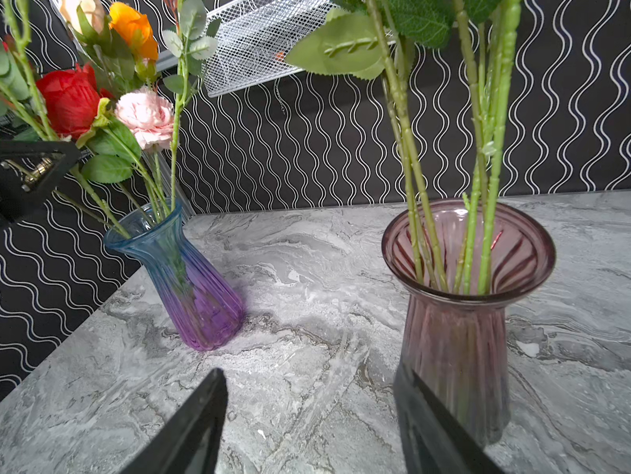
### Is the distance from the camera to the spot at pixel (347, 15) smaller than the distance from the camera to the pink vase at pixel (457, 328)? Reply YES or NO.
YES.

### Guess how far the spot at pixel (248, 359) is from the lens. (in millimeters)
Roughly 404 millimeters.

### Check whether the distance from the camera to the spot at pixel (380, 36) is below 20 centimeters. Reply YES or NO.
YES.

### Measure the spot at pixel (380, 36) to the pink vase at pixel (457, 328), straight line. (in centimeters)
Roughly 17.2 centimeters.

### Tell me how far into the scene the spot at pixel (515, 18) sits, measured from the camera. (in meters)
Roughly 0.120 meters.

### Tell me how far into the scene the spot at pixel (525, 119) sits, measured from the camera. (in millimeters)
Roughly 478 millimeters.

